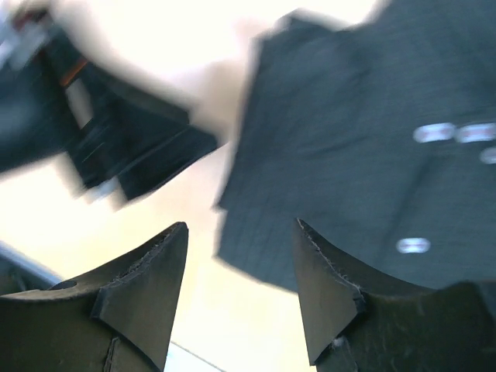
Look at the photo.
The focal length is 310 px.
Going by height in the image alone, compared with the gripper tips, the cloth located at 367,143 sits higher.
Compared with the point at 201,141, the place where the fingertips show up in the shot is lower.
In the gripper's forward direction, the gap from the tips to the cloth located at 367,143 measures 7.9 centimetres.
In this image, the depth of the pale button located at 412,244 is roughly 21.8 centimetres.
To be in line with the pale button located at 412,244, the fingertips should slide 12.2 centimetres right.
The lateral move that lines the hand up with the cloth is 8.8 centimetres right.
